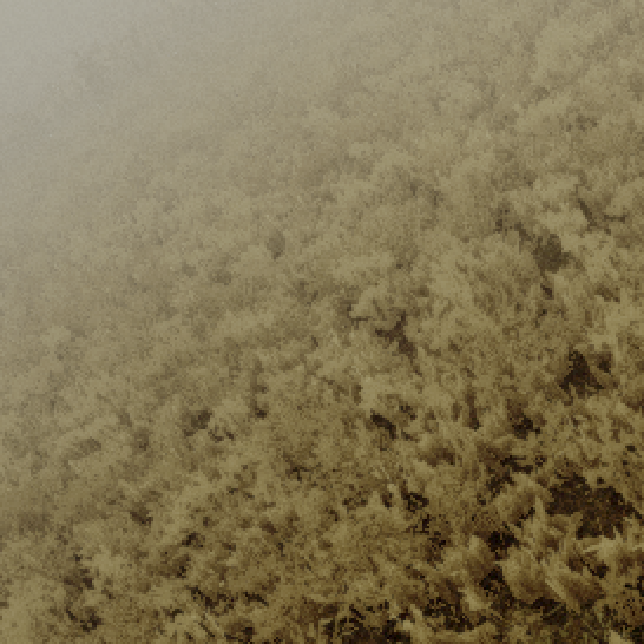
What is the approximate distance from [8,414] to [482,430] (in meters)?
7.38

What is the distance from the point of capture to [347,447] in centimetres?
552

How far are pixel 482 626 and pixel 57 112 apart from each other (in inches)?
1138

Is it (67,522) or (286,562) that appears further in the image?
(67,522)

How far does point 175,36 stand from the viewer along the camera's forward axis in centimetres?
2783

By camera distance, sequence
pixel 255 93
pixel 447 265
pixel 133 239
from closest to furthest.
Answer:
pixel 447 265 < pixel 133 239 < pixel 255 93

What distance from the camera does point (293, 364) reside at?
7.47 m

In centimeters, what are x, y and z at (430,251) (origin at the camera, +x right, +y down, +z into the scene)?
(104, -63, 730)

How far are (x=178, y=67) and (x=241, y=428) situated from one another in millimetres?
18855

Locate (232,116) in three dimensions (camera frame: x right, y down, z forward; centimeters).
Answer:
(-167, -378, 1500)

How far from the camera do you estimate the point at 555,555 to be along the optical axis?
13.1 ft

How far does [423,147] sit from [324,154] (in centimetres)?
199

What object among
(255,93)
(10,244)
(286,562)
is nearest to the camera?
(286,562)

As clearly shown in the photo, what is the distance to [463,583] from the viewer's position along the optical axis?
4.49m

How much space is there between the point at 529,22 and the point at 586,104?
2971 millimetres

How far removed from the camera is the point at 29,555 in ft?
21.3

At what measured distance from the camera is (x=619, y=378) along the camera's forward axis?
506 centimetres

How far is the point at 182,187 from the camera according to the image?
1373 centimetres

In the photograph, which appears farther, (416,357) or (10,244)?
(10,244)

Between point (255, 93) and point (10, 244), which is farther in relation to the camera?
point (10, 244)

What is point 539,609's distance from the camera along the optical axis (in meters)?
4.17

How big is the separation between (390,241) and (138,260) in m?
5.16

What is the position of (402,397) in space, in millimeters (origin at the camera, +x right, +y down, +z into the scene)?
(646, 630, 5976)
